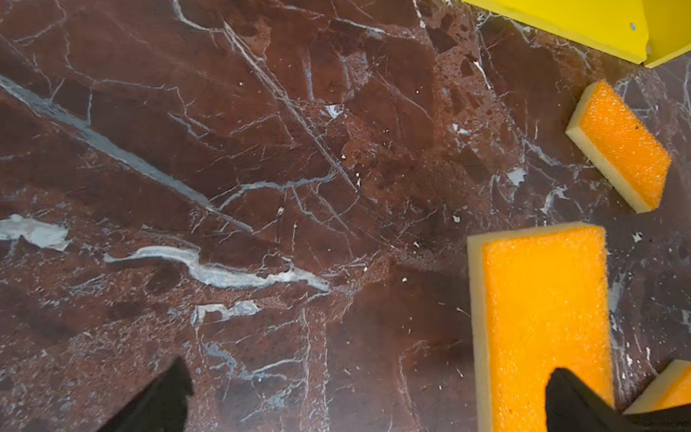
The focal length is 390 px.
In this photo, does the spot at column 156, row 3 lie less than 23 inches from the point the shot was taken from? True or false?

true

In this photo, does the spot at column 421, row 126 lie less than 20 inches from the point the shot was taken from? True or false?

true

In this photo, does the spot at column 189, row 304 lie less than 21 inches from the point the shot was taken from? True or false?

true

In this photo, does the spot at column 418, row 29 lie less than 8.7 inches from the point the shot was taken from? True or false?

false

In this photo, does the spot at column 56, row 401 lie less than 20 inches from the point the shot was taken from? True or false?

true

In this photo, does the spot at column 188, row 36 lie less than 5 inches from the point the shot was taken from? True or false?

false

